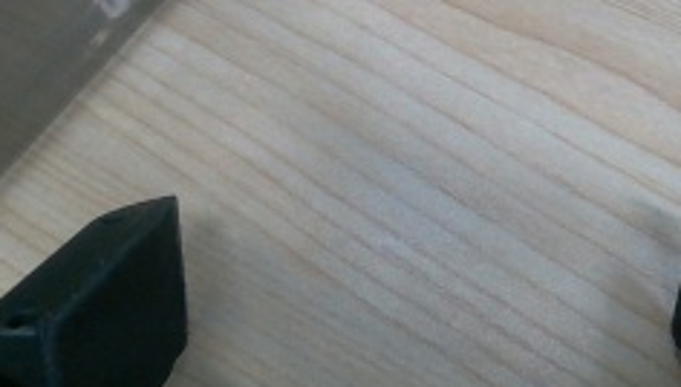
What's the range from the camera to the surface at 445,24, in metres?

approximately 0.131 m

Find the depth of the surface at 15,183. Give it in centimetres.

approximately 11.6 cm

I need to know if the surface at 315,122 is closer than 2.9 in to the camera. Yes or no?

no

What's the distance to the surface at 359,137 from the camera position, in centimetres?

approximately 11.8 cm

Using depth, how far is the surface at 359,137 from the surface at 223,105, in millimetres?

approximately 27 mm

